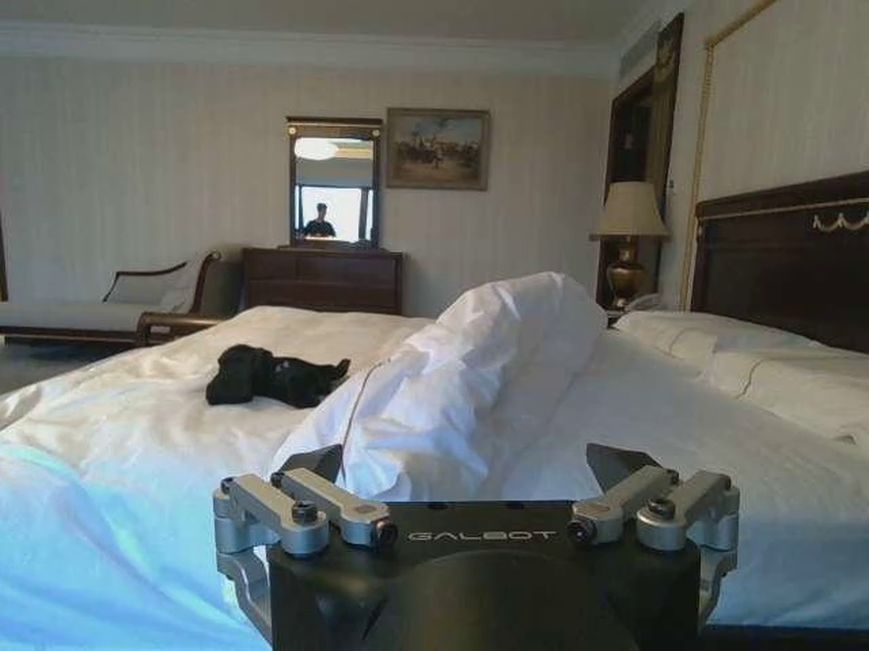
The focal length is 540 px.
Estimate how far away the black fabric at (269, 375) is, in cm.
114.2
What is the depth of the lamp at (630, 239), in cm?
305.6
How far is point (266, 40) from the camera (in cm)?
408.4
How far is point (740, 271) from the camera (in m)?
2.23
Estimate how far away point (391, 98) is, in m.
4.15
